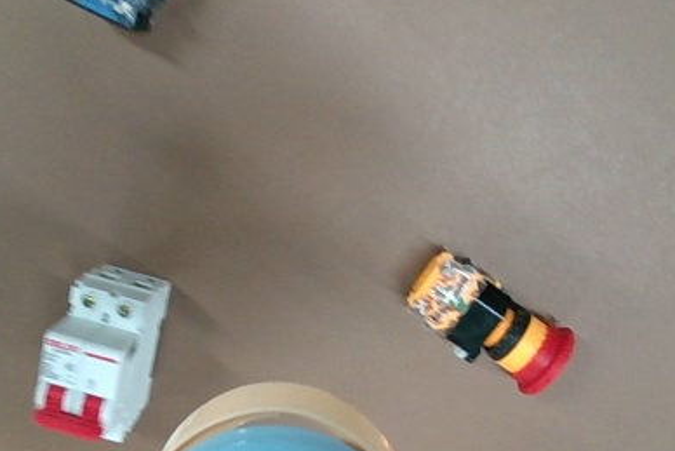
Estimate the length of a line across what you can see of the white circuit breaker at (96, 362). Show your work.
Actual size ≈ 8.5 cm
Endpoints: (82, 436), (116, 267)
Apparent size = √((116 − 82)² + (436 − 267)²) = 172 px
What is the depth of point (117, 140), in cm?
33.3
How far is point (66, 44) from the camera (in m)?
0.322
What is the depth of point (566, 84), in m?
0.306
